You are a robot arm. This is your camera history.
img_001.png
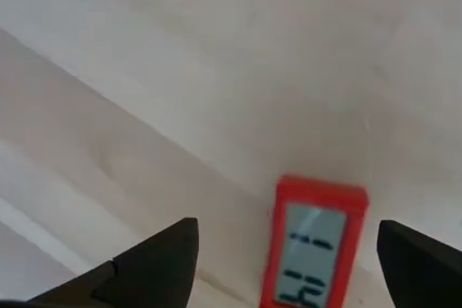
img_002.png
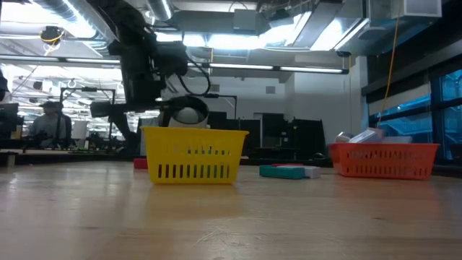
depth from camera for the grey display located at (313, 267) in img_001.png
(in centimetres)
about 14.4 centimetres
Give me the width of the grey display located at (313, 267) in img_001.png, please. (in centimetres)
about 2.1 centimetres
